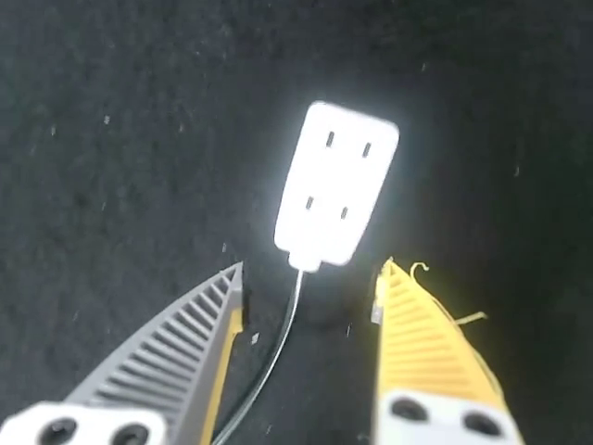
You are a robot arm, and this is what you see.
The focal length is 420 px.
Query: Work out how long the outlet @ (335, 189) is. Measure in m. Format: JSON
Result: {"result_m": 0.063}
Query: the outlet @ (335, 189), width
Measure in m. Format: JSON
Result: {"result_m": 0.033}
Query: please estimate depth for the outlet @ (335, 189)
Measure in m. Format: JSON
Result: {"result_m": 0.150}
